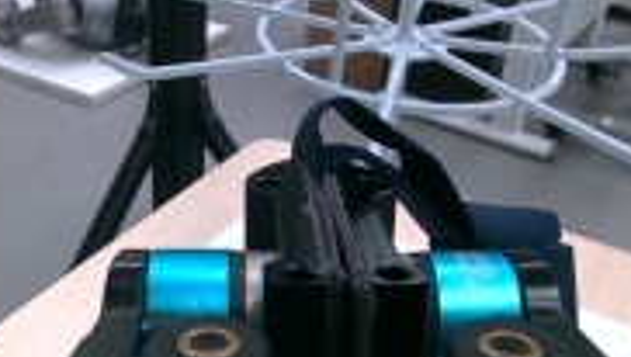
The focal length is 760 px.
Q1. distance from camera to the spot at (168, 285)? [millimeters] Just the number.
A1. 85

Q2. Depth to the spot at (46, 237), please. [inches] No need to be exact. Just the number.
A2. 60

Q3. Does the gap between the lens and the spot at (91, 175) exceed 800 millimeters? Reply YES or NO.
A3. YES

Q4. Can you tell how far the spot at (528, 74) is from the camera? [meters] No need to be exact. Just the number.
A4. 2.03

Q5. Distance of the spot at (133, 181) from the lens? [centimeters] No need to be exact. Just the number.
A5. 137

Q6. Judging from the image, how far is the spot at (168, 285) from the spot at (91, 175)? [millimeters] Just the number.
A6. 1748

